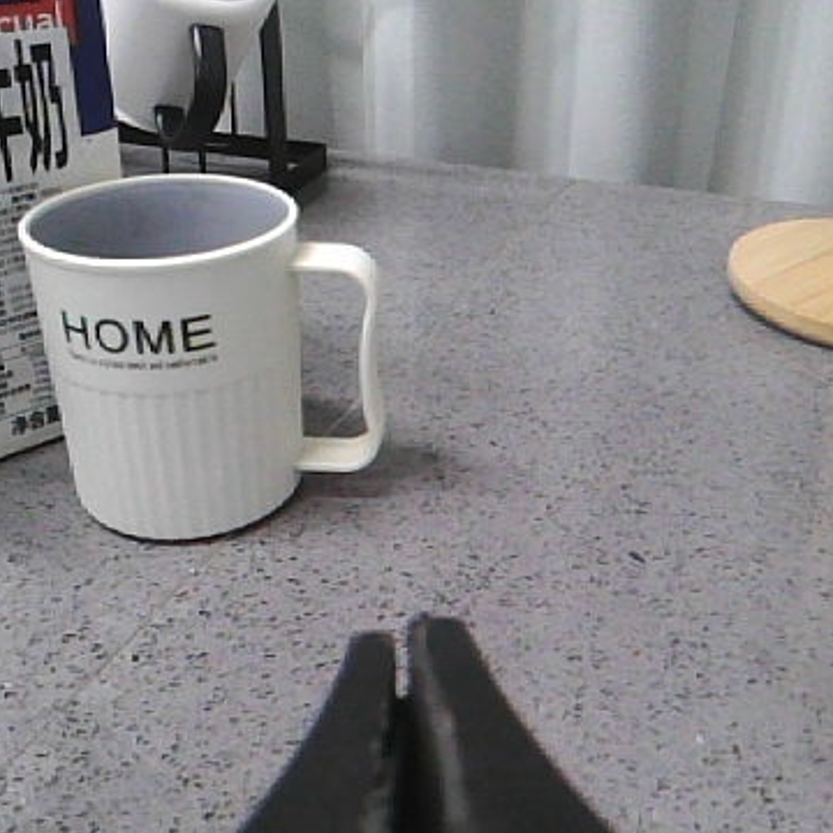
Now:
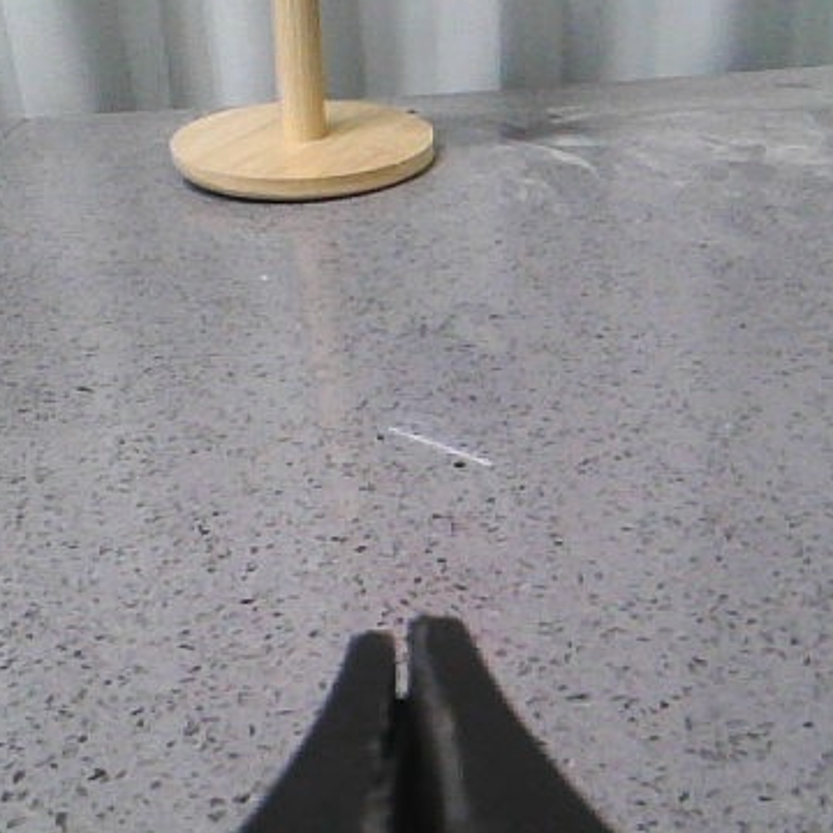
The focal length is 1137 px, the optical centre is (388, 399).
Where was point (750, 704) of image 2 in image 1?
out of view
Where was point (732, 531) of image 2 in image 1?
out of view
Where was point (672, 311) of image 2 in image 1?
out of view
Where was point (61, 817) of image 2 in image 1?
out of view
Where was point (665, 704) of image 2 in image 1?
out of view
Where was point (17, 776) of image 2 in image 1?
out of view
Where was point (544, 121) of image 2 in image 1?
out of view
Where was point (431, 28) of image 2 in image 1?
out of view
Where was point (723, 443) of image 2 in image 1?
out of view
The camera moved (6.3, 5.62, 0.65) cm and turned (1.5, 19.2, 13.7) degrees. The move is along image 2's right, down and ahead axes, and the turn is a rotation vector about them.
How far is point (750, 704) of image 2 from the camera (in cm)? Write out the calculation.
Same point in image 1: out of view, so can't triangulate
Depth ≈ 22.1 cm
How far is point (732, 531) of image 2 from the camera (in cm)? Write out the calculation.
Same point in image 1: out of view, so can't triangulate
Depth ≈ 27.1 cm
